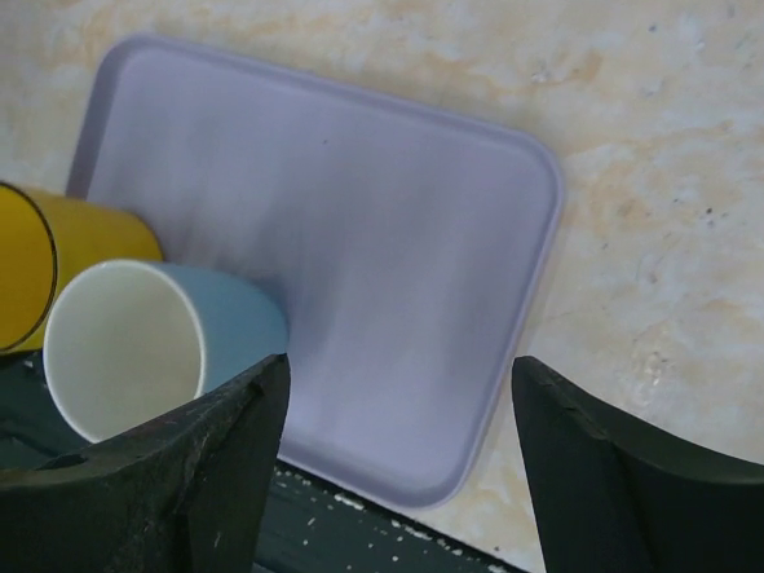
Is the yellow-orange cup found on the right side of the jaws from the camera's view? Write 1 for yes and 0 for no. 0
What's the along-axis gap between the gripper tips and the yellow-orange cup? 4.0 in
